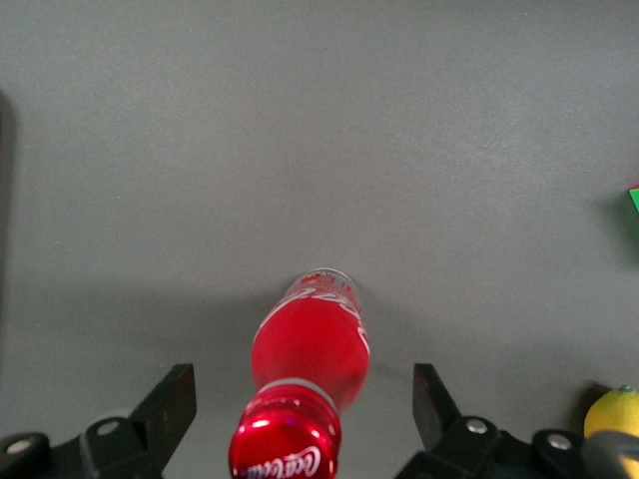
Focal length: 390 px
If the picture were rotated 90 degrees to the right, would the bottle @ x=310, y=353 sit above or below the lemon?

above

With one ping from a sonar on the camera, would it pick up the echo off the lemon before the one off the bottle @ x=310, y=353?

no

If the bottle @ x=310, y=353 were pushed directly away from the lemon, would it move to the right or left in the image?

left

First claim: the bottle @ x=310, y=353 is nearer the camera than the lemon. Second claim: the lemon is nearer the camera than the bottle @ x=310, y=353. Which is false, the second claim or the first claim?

the second claim

